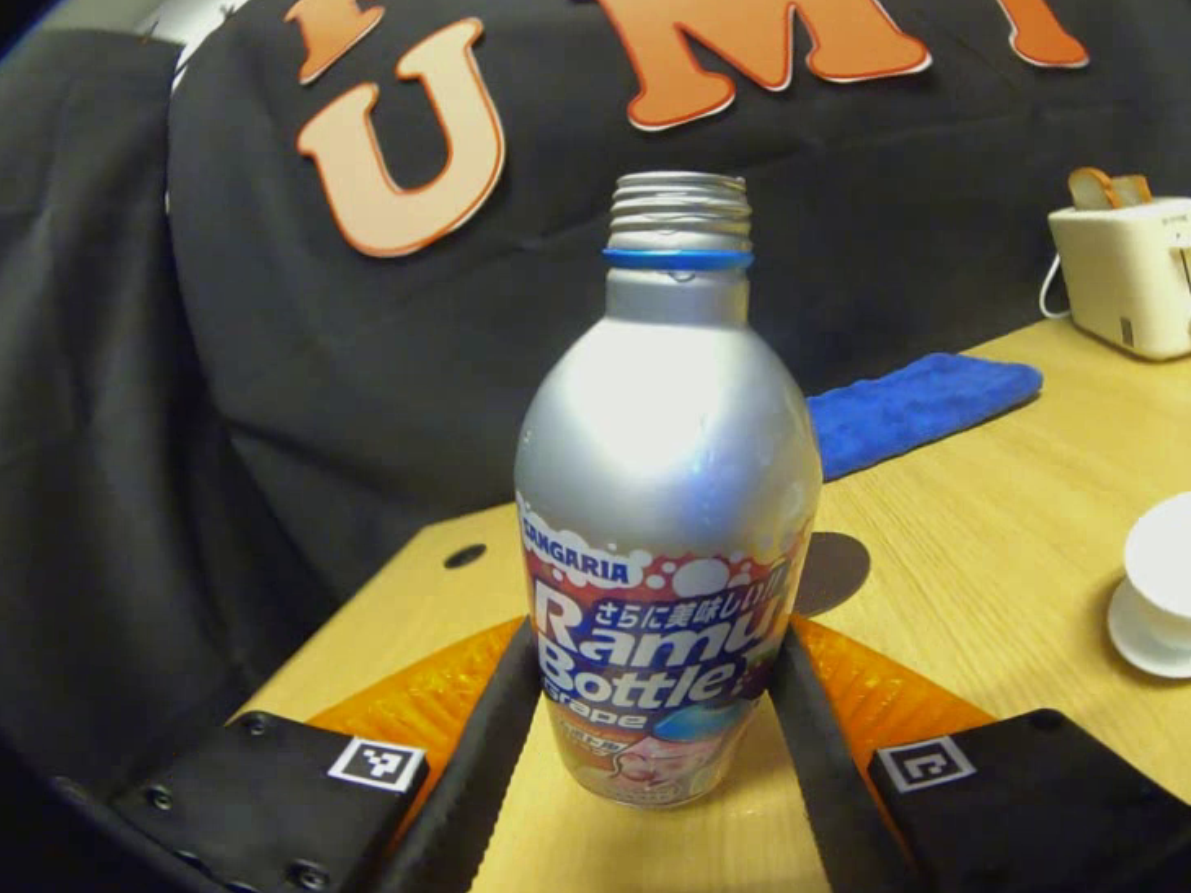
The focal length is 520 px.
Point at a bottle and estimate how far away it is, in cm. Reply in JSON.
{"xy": [668, 475], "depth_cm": 8.4}
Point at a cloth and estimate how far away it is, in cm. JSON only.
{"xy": [943, 394], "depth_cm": 40.9}
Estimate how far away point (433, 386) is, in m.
0.576
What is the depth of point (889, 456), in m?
0.383
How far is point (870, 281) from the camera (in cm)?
51.5
